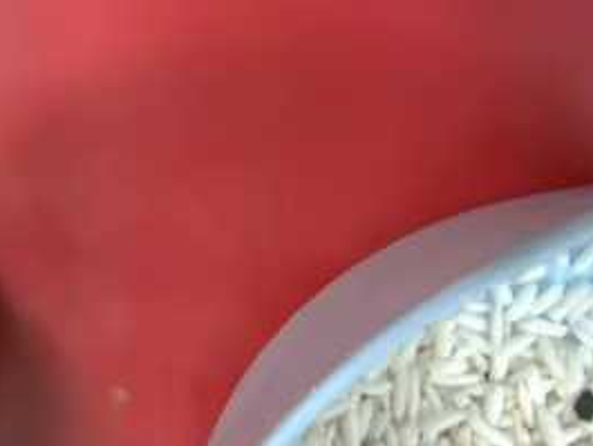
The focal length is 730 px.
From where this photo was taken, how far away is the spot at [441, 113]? Somewhere near 10 centimeters.
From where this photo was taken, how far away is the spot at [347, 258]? Somewhere near 10 centimeters.
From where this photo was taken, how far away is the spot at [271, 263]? Somewhere near 10 centimeters.
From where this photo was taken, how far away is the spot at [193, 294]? Somewhere near 10 centimeters.
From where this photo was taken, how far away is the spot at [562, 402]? Somewhere near 12 centimeters.
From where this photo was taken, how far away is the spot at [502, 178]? Somewhere near 10 centimeters.
